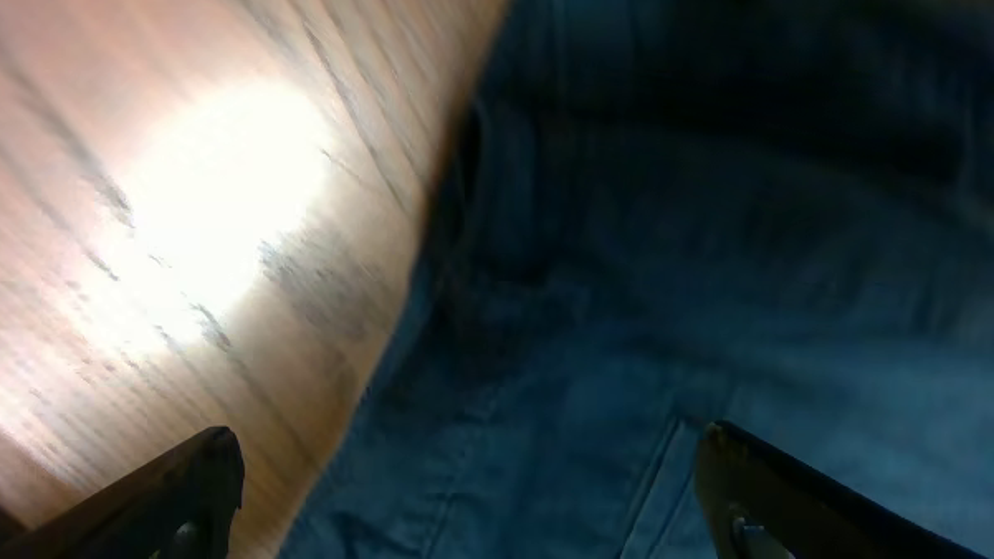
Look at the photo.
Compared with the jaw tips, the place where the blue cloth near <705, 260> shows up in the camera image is higher.
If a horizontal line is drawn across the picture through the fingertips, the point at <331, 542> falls below it.
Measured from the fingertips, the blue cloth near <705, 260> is 11 centimetres away.
